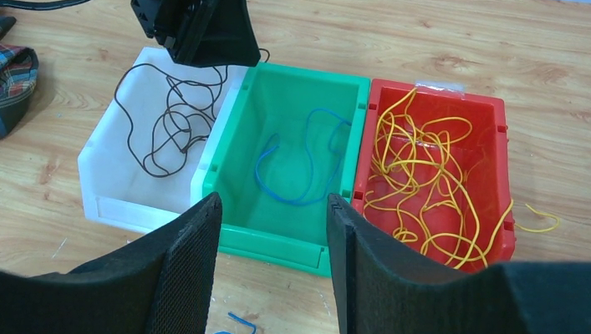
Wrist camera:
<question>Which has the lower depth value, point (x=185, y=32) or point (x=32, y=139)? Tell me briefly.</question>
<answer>Of point (x=185, y=32) and point (x=32, y=139), the lower depth value goes to point (x=185, y=32).</answer>
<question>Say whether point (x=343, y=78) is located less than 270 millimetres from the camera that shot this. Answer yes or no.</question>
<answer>no</answer>
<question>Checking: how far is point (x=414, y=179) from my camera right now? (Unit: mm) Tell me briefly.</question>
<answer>Relative to the camera, point (x=414, y=179) sits at a depth of 368 millimetres.</answer>
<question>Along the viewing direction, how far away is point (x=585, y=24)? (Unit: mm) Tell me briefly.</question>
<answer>The range from the camera to point (x=585, y=24) is 466 millimetres.</answer>
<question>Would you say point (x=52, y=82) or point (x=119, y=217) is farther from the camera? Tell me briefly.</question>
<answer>When point (x=52, y=82) and point (x=119, y=217) are compared by camera distance, the farther is point (x=52, y=82).</answer>
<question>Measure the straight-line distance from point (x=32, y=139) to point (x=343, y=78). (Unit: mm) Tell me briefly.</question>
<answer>Point (x=32, y=139) and point (x=343, y=78) sit about 375 millimetres from each other.</answer>
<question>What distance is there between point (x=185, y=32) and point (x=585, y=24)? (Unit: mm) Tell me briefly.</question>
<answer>A string stretched from point (x=185, y=32) to point (x=585, y=24) would measure 516 millimetres.</answer>
